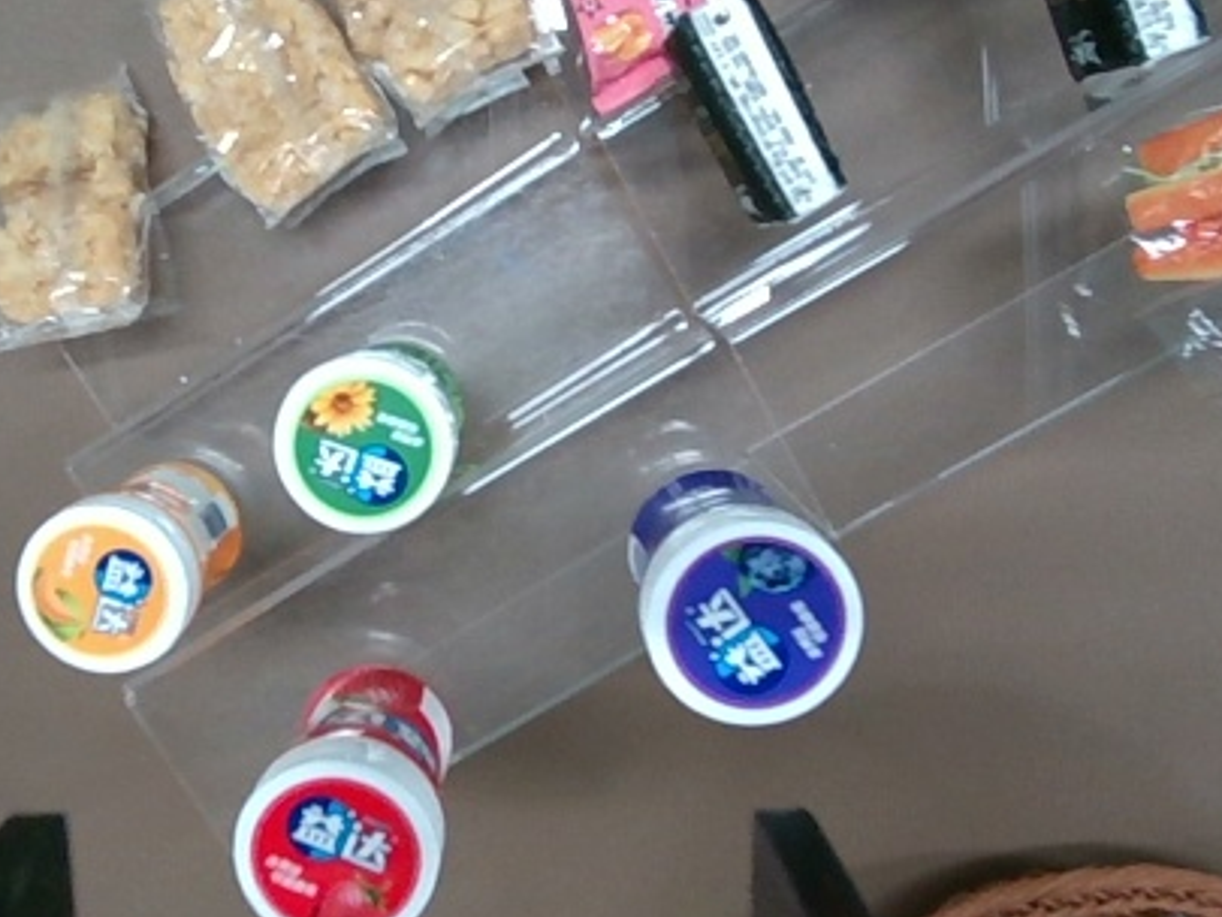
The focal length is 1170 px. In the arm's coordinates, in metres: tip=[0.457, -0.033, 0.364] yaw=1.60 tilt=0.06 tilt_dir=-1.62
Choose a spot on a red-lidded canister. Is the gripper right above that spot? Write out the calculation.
Red-lidded canister: pixel (330, 840)
Spot straight below the gripper: (519, 480)
Offset right in the image ≈ -0.044 m
Offset up in the image ≈ -0.073 m
Image right, in the arm's axes = (cos(yaw), sin(yaw)) = (cos(1.60), sin(1.60)) = (-0.029, 1.000)
Image up, in the arm's axes = (-sin(yaw), cos(yaw)) = (-1.000, -0.029)
Move = offset right × image right + offset up × image up = -0.044 × (-0.029, 1.000) + (-0.073) × (-1.000, -0.029) = (0.074, -0.042) m
New position = tip + move = (0.457, -0.033) + (0.074, -0.042) = (0.531, -0.075) m
Length of the move = √(0.074² + (-0.042)²) = 0.085 m
Lined up (within 0.02 m)? 0.085 ≥ 0.02, so no
